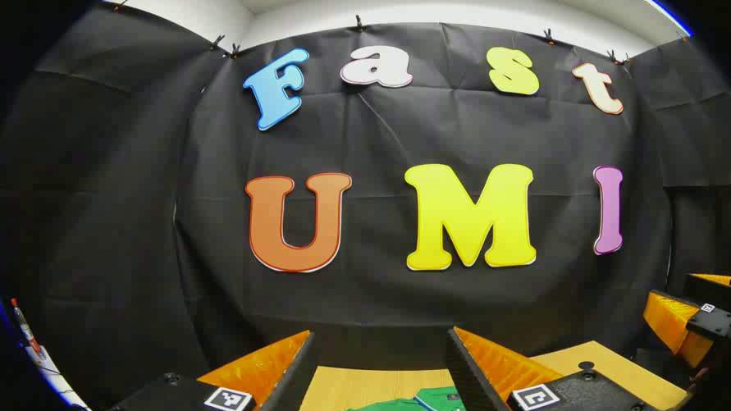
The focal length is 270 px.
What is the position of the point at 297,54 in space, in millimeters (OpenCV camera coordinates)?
(-270, -659, 824)

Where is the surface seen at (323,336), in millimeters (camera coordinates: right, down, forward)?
(-120, 395, 616)

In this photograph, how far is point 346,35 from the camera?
2.735 feet

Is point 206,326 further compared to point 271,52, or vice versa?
point 271,52

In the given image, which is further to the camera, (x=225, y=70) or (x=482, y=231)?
(x=225, y=70)

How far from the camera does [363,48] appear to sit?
2.623ft

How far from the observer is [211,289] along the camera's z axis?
651 millimetres

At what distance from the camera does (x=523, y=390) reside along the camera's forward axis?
0.055 m

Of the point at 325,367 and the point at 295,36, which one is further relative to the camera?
the point at 295,36

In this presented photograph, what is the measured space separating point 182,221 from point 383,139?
0.647 metres

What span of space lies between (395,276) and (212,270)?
52.0 centimetres

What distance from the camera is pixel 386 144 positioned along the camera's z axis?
0.698m

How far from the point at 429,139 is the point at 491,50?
526 mm

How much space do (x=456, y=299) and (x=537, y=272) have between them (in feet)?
0.768

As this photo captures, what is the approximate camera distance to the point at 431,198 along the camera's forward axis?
638 millimetres

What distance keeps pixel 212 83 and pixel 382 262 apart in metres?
0.962

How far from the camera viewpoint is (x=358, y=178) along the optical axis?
693 mm

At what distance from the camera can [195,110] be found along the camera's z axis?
0.726m

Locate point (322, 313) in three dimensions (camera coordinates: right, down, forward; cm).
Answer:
(-11.7, 31.8, 62.6)

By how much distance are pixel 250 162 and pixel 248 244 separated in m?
0.283

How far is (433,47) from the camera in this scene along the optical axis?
2.521 ft
